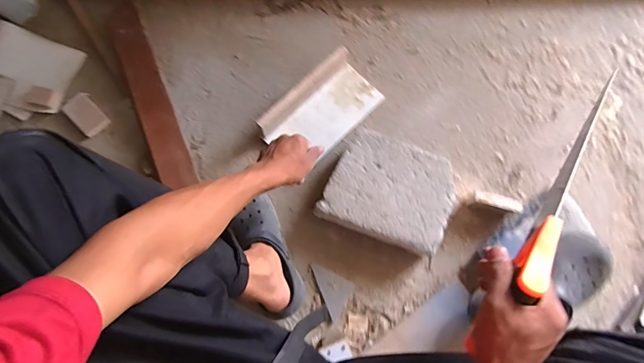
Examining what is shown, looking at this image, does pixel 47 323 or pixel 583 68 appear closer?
pixel 47 323

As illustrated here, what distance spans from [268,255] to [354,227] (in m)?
0.183

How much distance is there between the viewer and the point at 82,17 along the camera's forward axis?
906mm

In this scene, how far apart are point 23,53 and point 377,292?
0.942 metres

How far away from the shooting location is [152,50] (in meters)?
0.890

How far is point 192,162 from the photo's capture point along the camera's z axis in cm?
82.7

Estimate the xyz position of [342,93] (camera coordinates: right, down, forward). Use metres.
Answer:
(0.048, -0.207, 0.888)

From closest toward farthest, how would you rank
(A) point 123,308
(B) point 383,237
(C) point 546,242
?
(A) point 123,308 → (C) point 546,242 → (B) point 383,237

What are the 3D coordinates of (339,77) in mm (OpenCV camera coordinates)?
(41, -248, 904)

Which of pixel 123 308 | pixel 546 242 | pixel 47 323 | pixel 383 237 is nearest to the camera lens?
pixel 47 323

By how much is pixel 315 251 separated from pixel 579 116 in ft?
2.232

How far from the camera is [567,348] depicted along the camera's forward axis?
482 mm

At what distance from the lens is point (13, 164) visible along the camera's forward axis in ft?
1.124

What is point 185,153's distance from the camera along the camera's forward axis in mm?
828

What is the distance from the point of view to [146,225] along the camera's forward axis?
14.09 inches

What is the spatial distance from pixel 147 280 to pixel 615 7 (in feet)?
4.043

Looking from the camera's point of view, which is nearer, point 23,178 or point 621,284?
point 23,178

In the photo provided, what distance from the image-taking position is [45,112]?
85.6cm

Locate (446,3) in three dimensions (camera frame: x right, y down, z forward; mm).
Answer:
(311, -445, 948)

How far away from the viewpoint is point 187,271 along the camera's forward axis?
17.98 inches

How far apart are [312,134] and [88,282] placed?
0.613m

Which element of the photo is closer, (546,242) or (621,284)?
(546,242)

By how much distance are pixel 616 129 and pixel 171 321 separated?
100.8 cm
